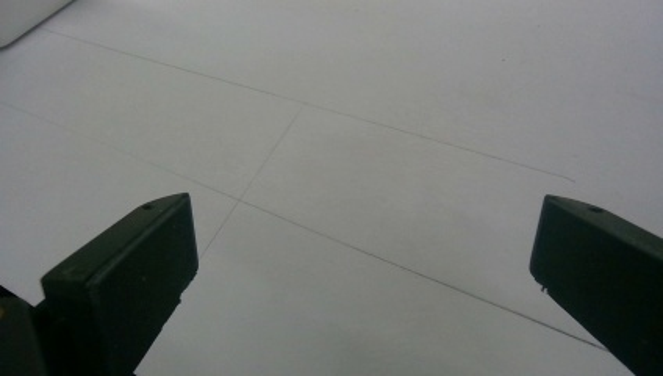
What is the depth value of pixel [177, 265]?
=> Estimated at 8.0 cm.
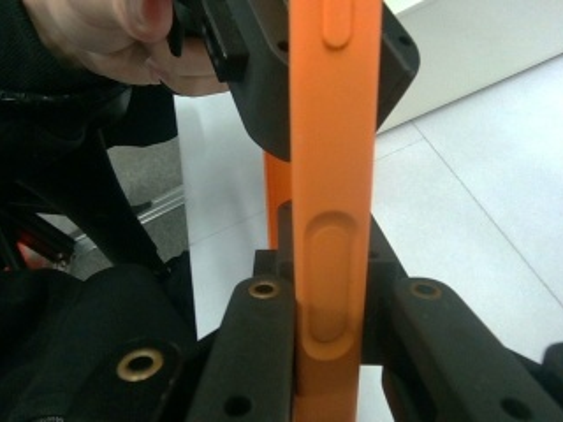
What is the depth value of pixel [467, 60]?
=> Estimated at 26.1 cm.
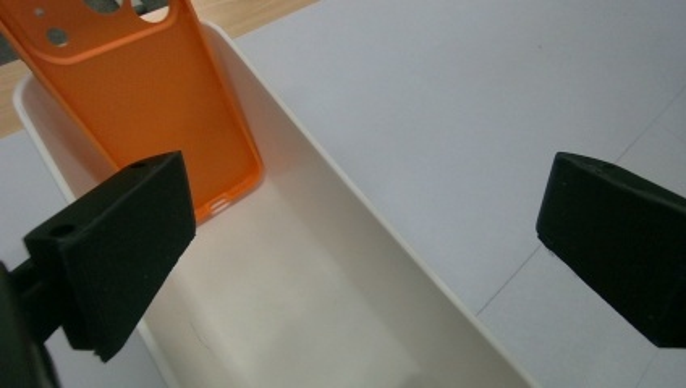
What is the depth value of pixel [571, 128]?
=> Estimated at 30.8 cm.
